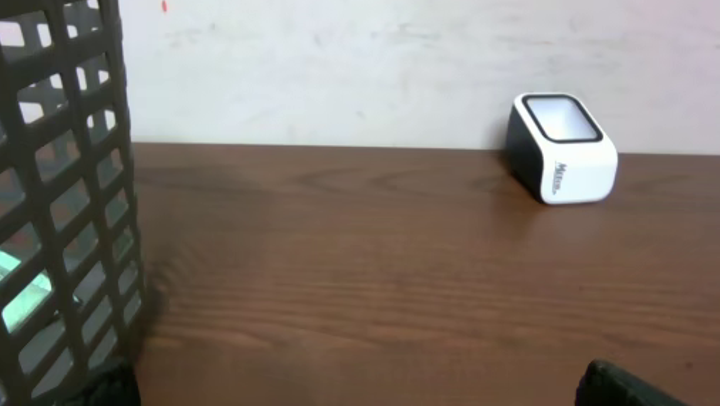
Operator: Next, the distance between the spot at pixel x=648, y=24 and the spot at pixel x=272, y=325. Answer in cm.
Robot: Approximately 55.7 cm
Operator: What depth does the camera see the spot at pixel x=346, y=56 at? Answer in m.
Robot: Approximately 0.567 m
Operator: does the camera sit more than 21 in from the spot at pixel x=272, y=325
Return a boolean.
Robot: False
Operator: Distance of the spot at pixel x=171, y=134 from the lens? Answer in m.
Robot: Approximately 0.606 m
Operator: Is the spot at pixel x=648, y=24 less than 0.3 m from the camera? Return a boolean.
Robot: False
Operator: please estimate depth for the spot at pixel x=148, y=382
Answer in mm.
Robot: Approximately 280 mm
